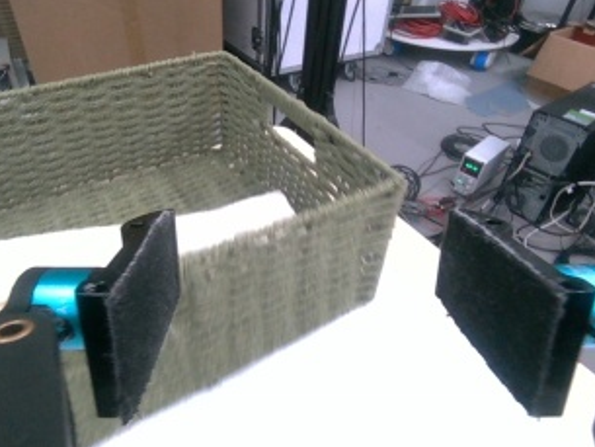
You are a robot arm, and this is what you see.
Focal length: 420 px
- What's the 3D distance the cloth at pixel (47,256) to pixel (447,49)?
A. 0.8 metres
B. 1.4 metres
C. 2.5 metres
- C
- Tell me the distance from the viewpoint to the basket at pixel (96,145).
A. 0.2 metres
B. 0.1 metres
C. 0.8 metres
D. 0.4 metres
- D
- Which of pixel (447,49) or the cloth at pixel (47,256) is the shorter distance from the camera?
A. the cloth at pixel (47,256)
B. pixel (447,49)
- A
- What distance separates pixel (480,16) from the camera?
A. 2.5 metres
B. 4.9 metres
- A
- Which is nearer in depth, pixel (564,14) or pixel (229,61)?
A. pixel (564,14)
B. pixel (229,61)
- B
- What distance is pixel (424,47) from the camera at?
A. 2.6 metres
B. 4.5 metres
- A
